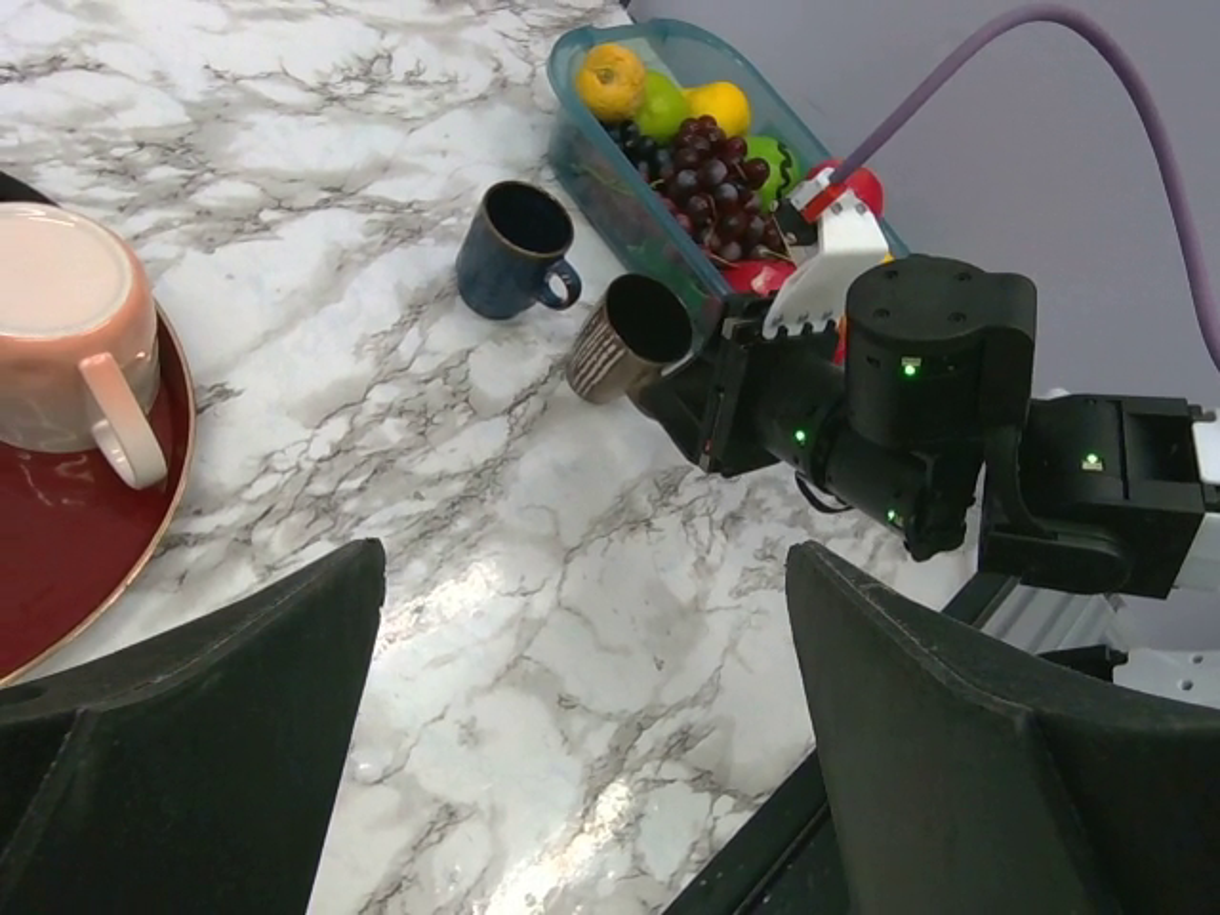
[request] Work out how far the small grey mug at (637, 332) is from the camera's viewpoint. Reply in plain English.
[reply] The small grey mug at (637, 332) is at a depth of 0.515 m.
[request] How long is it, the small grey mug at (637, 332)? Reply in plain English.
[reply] The actual length of the small grey mug at (637, 332) is close to 0.097 m.
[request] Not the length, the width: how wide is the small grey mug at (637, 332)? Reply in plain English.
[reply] A grasp on the small grey mug at (637, 332) requires a jaw opening of about 0.057 m.
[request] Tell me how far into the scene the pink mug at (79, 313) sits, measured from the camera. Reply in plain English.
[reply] By my estimate, the pink mug at (79, 313) is 0.317 m from the camera.
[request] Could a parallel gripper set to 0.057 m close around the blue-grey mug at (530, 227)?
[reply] No
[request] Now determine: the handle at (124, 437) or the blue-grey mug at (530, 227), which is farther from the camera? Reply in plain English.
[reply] Depth comparison of the handle at (124, 437) and the blue-grey mug at (530, 227): the farther is the blue-grey mug.
